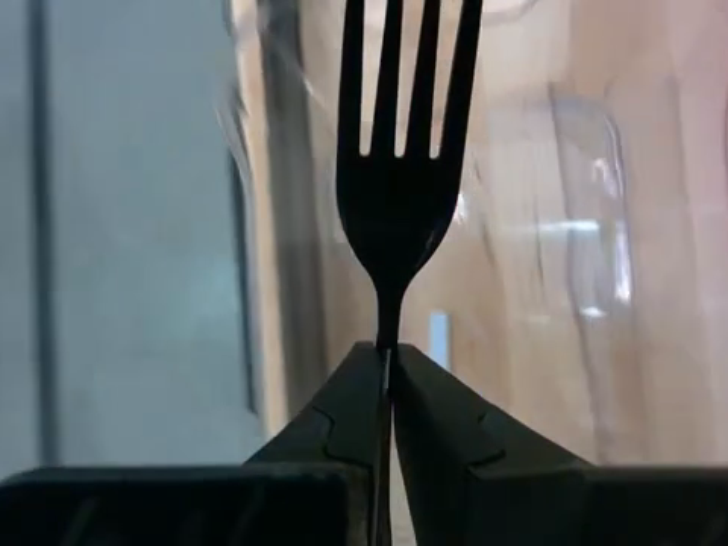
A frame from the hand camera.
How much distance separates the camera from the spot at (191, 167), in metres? 1.259 metres, roughly.
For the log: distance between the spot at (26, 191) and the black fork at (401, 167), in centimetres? approx 164.4 centimetres
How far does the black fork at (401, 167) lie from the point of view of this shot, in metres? I'd estimate 0.096 metres.
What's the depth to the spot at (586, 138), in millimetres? I'd estimate 243 millimetres.
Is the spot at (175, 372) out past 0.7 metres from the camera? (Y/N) Y
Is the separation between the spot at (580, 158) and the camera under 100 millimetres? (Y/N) N
